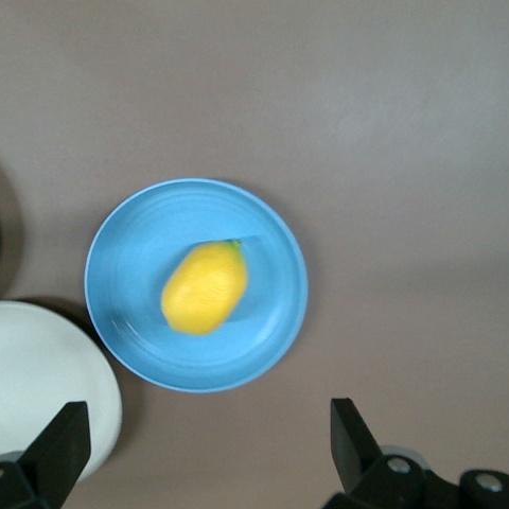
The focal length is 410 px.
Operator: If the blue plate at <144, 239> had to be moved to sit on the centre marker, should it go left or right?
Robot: right
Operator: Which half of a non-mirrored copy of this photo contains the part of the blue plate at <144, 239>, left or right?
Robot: left
